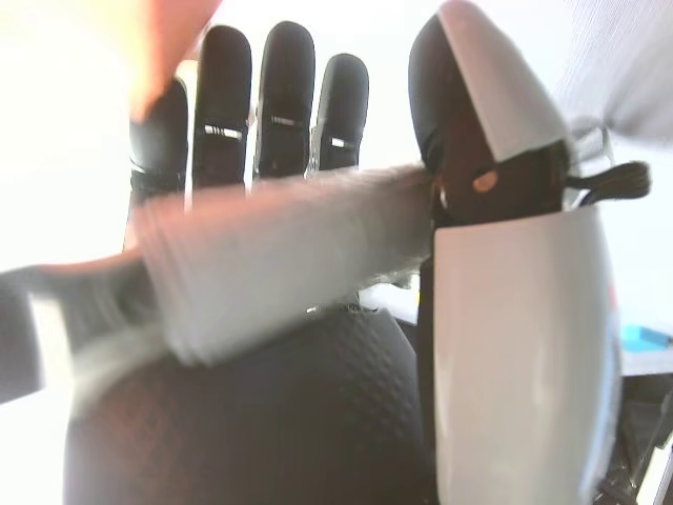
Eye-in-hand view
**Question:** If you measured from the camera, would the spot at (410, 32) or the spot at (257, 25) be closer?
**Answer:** The spot at (410, 32)

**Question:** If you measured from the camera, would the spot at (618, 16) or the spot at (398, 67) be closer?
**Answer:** The spot at (618, 16)

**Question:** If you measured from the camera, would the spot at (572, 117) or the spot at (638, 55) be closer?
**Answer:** The spot at (638, 55)

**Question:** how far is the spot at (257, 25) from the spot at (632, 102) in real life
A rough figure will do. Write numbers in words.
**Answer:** Seven inches

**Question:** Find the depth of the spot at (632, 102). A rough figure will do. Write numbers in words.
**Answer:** Five inches

